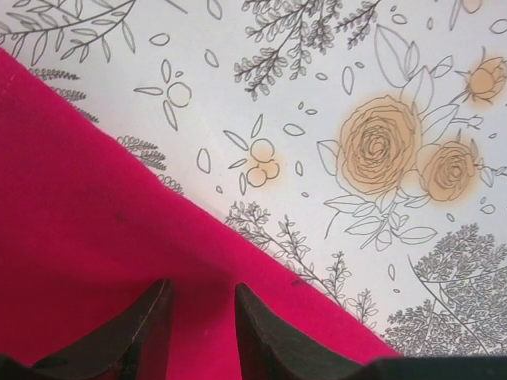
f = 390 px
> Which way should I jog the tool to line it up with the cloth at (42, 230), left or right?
Left, no doubt.
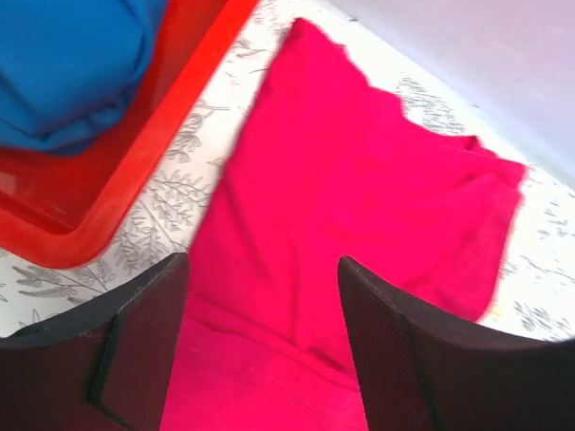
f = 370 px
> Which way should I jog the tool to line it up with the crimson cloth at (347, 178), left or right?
Right, no doubt.
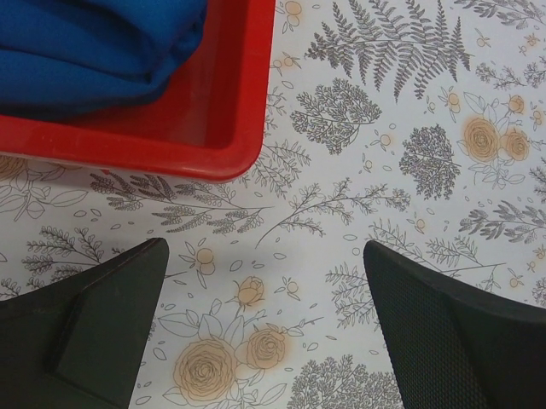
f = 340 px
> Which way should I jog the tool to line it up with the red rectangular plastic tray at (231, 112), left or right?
Left, no doubt.
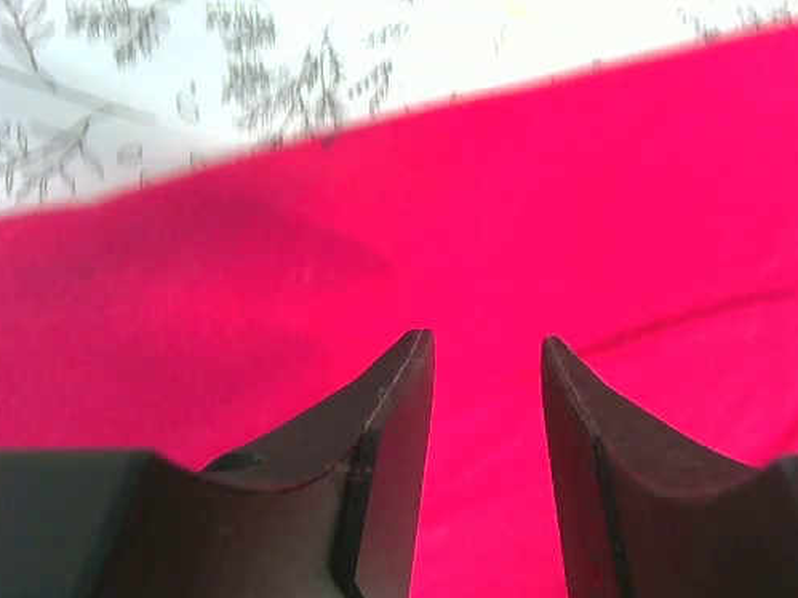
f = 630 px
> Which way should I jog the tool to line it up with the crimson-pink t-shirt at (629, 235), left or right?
Right, no doubt.
